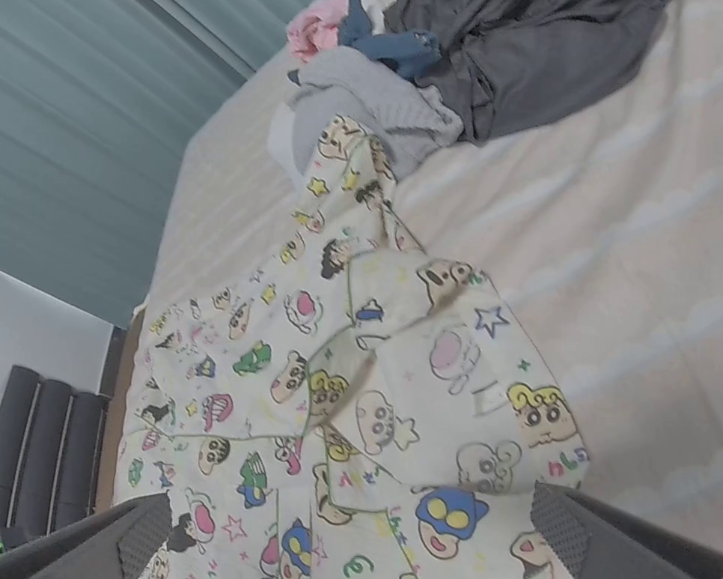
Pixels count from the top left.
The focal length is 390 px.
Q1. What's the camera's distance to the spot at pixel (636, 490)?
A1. ~165 millimetres

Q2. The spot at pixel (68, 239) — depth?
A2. ~1630 millimetres

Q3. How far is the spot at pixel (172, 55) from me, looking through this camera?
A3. ~1211 millimetres

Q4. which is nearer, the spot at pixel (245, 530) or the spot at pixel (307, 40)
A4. the spot at pixel (245, 530)

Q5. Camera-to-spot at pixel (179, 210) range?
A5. ~919 millimetres

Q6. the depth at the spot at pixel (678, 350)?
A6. ~183 millimetres

